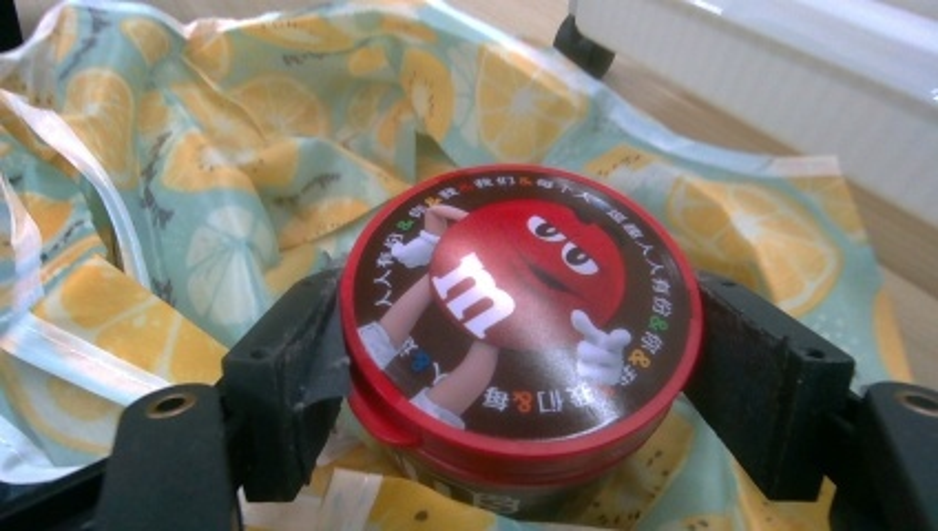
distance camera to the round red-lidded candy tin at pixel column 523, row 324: 0.080 m
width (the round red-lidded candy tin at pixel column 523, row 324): 0.063 m
